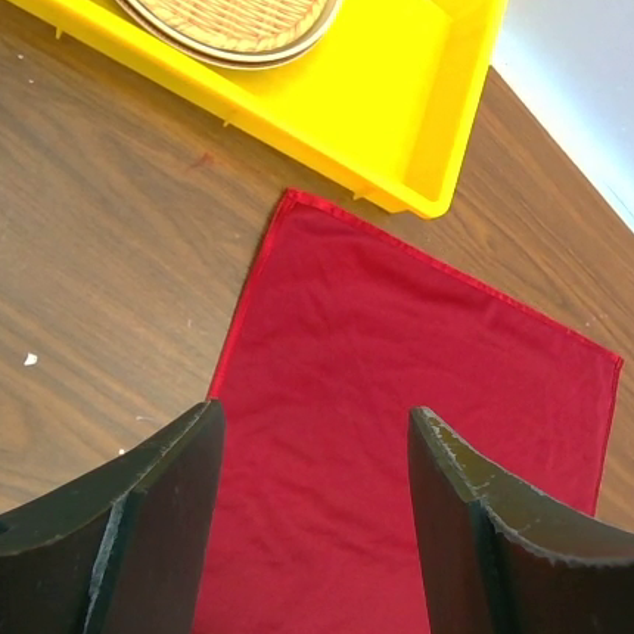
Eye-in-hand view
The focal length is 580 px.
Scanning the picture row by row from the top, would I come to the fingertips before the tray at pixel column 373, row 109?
no
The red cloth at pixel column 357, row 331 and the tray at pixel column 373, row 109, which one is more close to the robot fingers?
red cloth
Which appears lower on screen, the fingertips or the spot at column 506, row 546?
the spot at column 506, row 546
